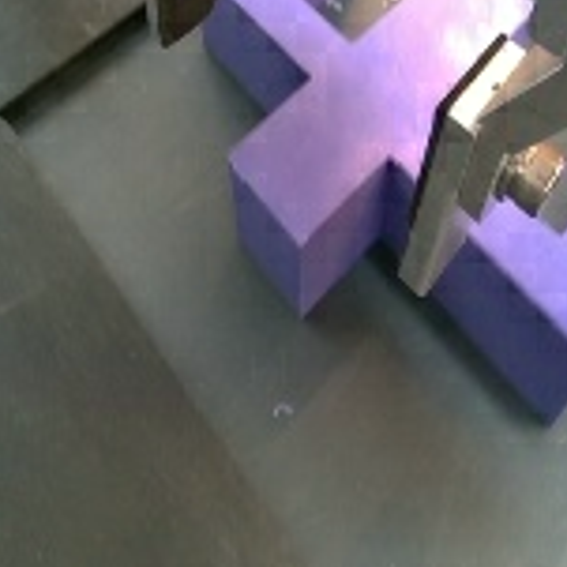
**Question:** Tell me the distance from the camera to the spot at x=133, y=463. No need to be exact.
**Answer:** Around 5 inches.

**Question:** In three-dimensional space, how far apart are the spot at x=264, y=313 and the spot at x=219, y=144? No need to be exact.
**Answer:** Around 2 inches.

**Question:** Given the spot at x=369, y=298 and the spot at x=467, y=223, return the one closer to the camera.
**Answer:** The spot at x=467, y=223.

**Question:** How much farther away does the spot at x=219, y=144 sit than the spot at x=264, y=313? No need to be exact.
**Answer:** Around 1 inch.

